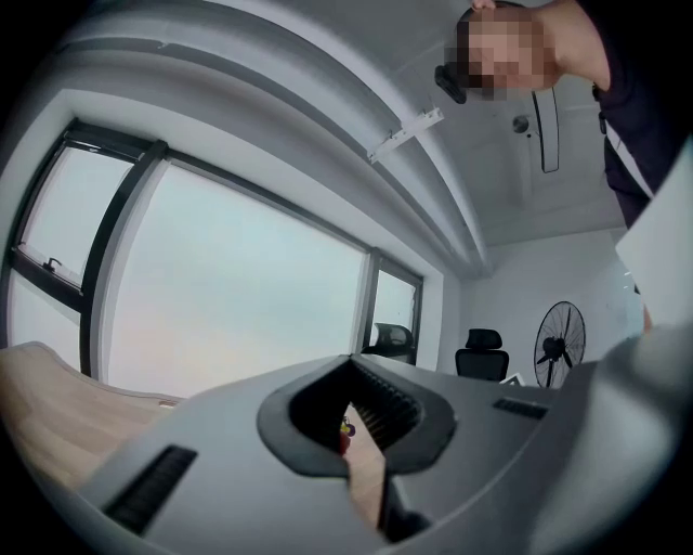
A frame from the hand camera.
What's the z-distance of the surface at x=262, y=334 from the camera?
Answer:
Roughly 80.8 cm from the viewpoint.
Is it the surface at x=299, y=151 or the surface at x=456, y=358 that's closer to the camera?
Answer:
The nearer one is the surface at x=299, y=151.
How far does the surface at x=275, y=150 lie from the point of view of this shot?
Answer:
Roughly 58.2 cm.
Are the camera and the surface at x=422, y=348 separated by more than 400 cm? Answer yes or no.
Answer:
no
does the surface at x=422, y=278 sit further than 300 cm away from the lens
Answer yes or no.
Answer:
no
